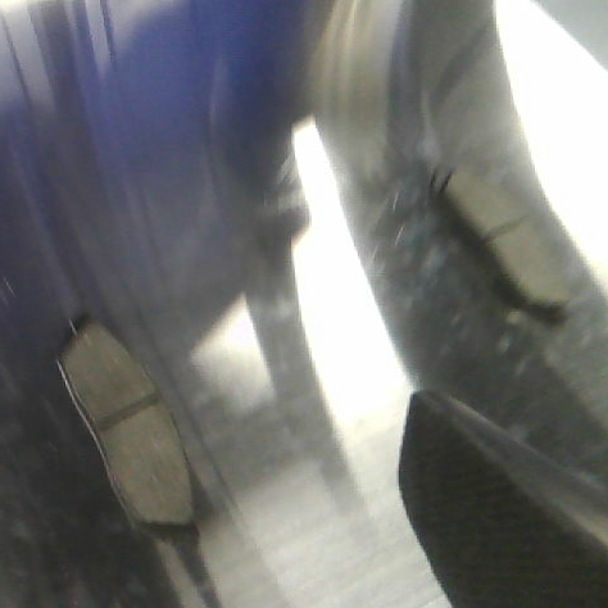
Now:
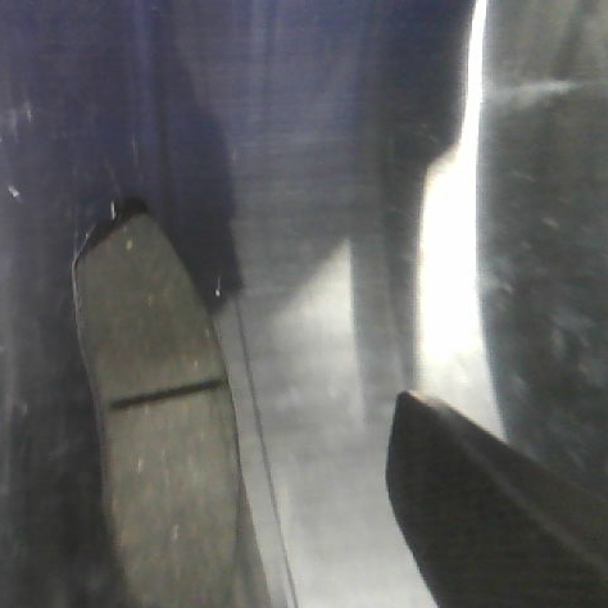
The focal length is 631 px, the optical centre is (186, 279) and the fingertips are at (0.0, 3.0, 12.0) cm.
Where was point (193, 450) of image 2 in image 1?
[153, 436]
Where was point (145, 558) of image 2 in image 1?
[142, 496]
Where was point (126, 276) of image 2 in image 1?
[92, 359]
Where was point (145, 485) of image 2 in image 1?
[131, 460]
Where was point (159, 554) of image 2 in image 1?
[149, 491]
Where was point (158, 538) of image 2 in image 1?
[146, 483]
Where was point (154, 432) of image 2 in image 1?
[129, 432]
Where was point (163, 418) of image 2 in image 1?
[132, 423]
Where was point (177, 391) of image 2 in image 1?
[136, 408]
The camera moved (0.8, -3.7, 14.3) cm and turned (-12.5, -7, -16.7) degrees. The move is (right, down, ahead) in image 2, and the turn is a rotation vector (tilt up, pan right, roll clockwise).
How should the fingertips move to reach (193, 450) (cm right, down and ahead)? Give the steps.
Match in image 1: (153, 436)
Lens distortion: small
With the camera's turn undone = (153, 436) rotated by (12.5, 7, 16.7) degrees = (206, 292)
Disparity in y = 292 − 450 = -158 px
Pixels from centre = 292 − 279 = 13 px
Depth = (focal length × move down − pixels from centre × move ahead) ÷ disparity = (631 × (-3.7) − 13 × 14.3) ÷ (-158) = (-2334.7 − 185.9) ÷ (-158) = -2520.6 ÷ (-158) = 16.0 cm
Right of the camera = (x − centre x) × depth ÷ focal length = (193 − 186) × 16.0 ÷ 631 = 0.2 cm
Down from the camera = (y − centre y) × depth ÷ focal length = (450 − 279) × 16.0 ÷ 631 = 4.3 cm
From the fingertips = (right, down, depth) − fingertips = (0.2, 4.3, 16.0) − (0.0, 3.0, 12.0) = (0.2, 1.3, 4.0) cm
Is that point where the fingertips would close? no
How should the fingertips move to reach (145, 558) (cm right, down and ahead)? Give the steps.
Match in image 1: (142, 496)
Lens distortion: small
With the camera's turn undone = (142, 496) rotated by (12.5, 7, 16.7) degrees = (181, 342)
Disparity in y = 342 − 558 = -216 px
Pixels from centre = 342 − 279 = 63 px
Depth = (focal length × move down − pixels from centre × move ahead) ÷ disparity = (631 × (-3.7) − 63 × 14.3) ÷ (-216) = (-2334.7 − 900.9) ÷ (-216) = -3235.6 ÷ (-216) = 15.0 cm
Right of the camera = (x − centre x) × depth ÷ focal length = (145 − 186) × 15.0 ÷ 631 = -1.0 cm
Down from the camera = (y − centre y) × depth ÷ focal length = (558 − 279) × 15.0 ÷ 631 = 6.6 cm
From the fingertips = (right, down, depth) − fingertips = (-1.0, 6.6, 15.0) − (0.0, 3.0, 12.0) = (-1.0, 3.6, 3.0) cm
Is that point where the fingertips would close? no
